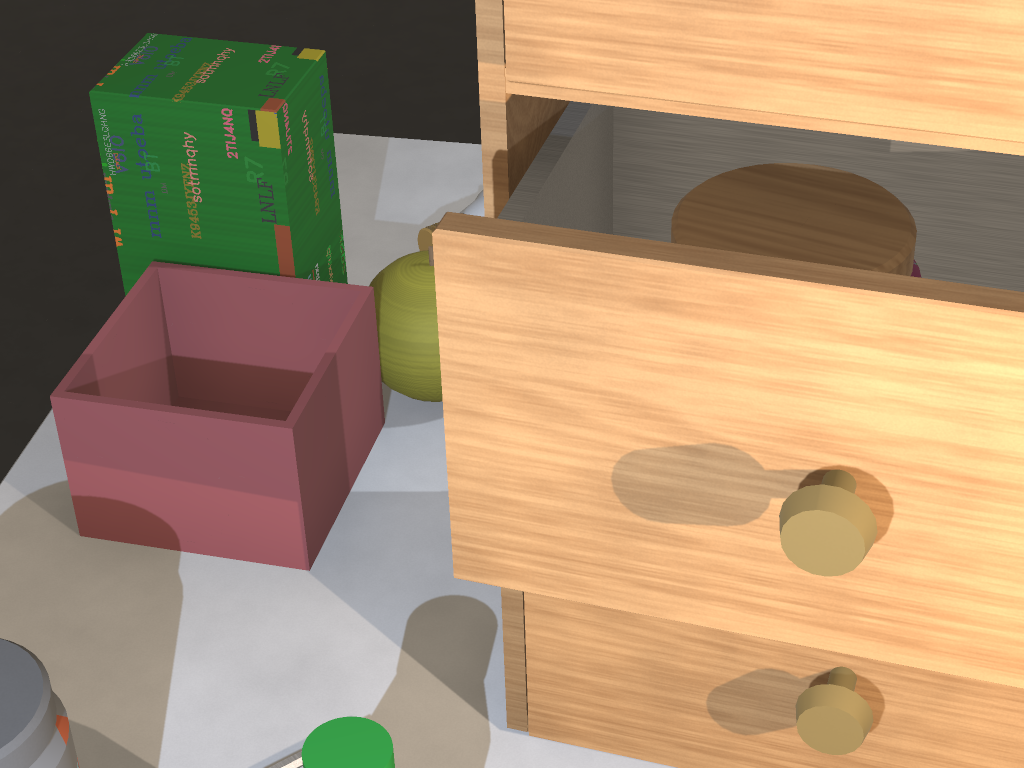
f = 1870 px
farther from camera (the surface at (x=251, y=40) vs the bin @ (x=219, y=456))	surface at (x=251, y=40)
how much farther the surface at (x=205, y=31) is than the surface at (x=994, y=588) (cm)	295
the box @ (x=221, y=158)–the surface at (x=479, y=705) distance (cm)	29
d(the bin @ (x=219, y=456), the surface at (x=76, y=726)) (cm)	13
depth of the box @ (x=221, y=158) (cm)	89
